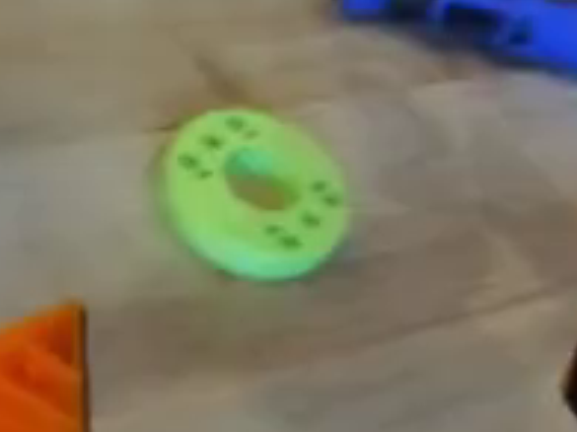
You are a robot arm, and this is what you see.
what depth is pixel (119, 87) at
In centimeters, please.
approximately 53 cm
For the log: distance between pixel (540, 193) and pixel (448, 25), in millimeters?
approximately 109 mm
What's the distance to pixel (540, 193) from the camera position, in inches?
approximately 24 in
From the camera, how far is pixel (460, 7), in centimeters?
approximately 63 cm
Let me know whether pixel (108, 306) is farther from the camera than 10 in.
yes
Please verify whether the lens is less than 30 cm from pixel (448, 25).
no
